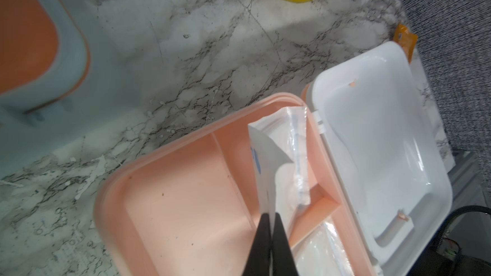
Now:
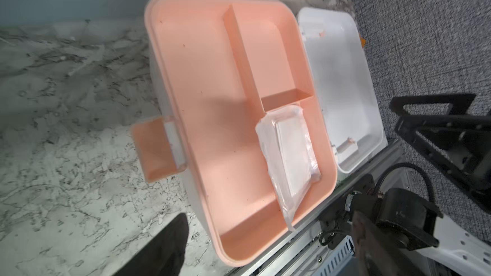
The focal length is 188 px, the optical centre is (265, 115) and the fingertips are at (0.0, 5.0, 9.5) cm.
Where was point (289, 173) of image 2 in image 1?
out of view
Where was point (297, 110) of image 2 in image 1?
[324, 225]
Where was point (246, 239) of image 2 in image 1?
out of view
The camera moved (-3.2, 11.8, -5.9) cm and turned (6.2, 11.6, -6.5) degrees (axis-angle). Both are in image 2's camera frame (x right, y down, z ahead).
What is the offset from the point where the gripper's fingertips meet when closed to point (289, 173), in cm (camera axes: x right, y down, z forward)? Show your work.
Match in image 1: out of view, so can't triangulate
Depth ≈ 18.2 cm
Right of the camera ≈ 2.3 cm
Down from the camera ≈ 5.2 cm
Offset = (right, down, depth) - fingertips = (2.3, 5.2, 18.2) - (0.0, 5.0, 9.5) = (2.3, 0.2, 8.7) cm
Would the fingertips close on that exact spot? no
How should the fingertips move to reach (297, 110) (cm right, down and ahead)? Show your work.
Match in image 1: (324, 225)
Lens distortion: small
With the camera's turn undone = (324, 225) rotated by (-6.2, -11.6, 6.5) degrees = (273, 254)
Disparity in y = 254 - 110 = 144 px
Pixels from centre = 254 - 115 = 139 px
Depth = (focal length * move down - pixels from centre * move ahead) / disparity = (188 * 11.8 - 139 * (-5.9)) / 144 = (2218.4 - (-820.1)) / 144 = 3038.5 / 144 = 21.1 cm
Right of the camera = (x - centre x) * depth / focal length = (297 - 265) * 21.1 / 188 = 3.6 cm
Down from the camera = (y - centre y) * depth / focal length = (110 - 115) * 21.1 / 188 = -0.6 cm
Offset = (right, down, depth) - fingertips = (3.6, -0.6, 21.1) - (0.0, 5.0, 9.5) = (3.6, -5.6, 11.6) cm
Would the fingertips close on that exact spot? no
